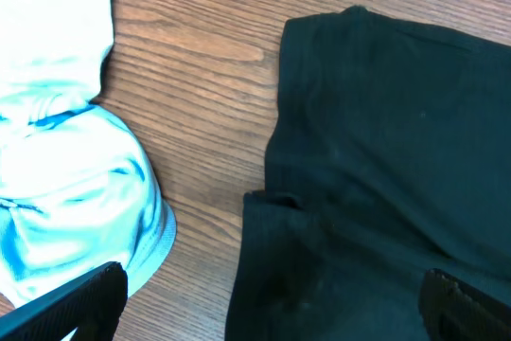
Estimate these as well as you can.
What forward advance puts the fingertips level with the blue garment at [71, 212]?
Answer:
0.109 meters
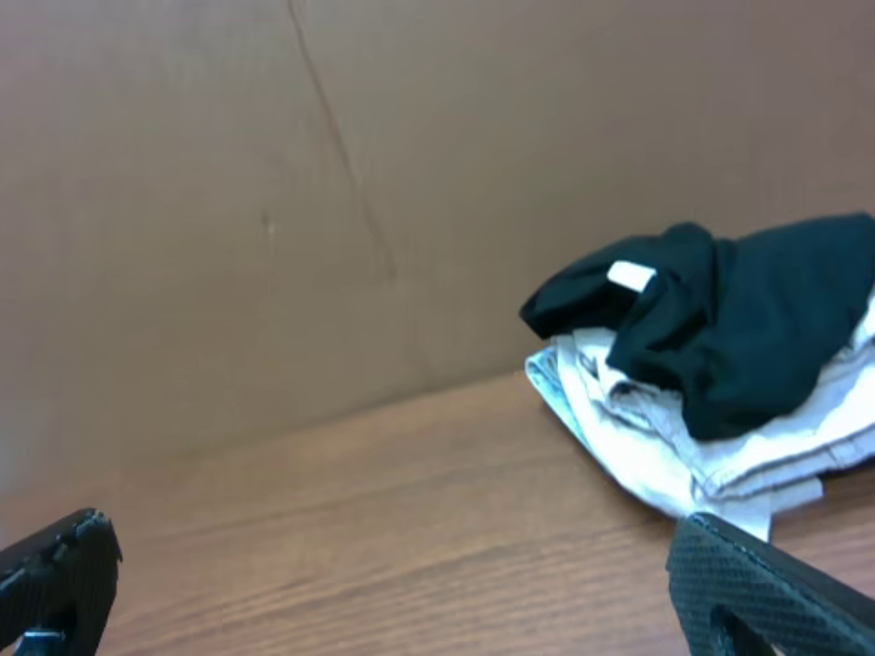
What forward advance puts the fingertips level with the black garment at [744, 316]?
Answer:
0.277 meters
